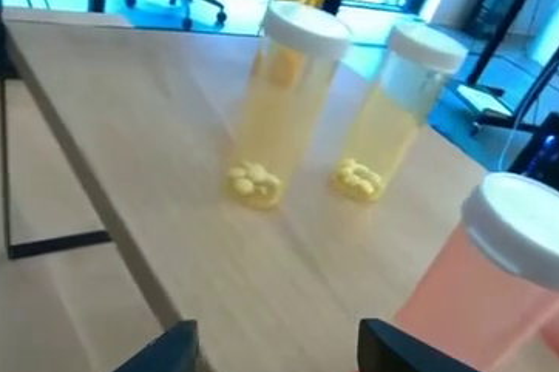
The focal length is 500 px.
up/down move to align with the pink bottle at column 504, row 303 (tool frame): up by 1.6 centimetres
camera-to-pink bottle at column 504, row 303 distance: 8.9 centimetres
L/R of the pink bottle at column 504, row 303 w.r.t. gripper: right
